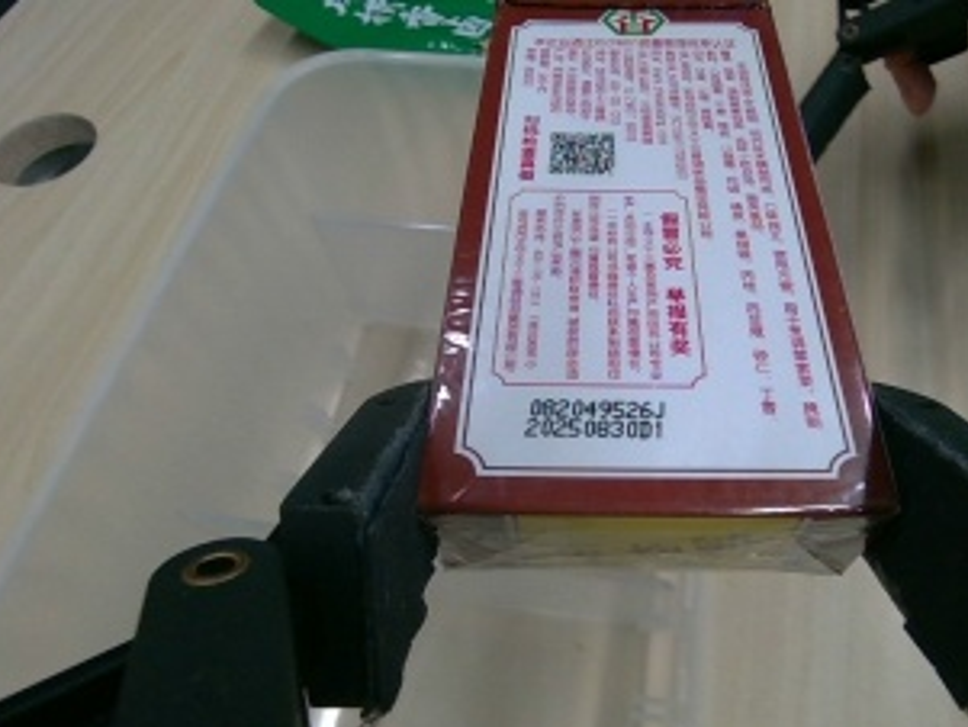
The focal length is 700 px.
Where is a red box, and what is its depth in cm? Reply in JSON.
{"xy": [654, 435], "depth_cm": 7.9}
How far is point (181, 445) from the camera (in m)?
0.183
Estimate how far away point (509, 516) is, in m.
0.075
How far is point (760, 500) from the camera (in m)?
0.075
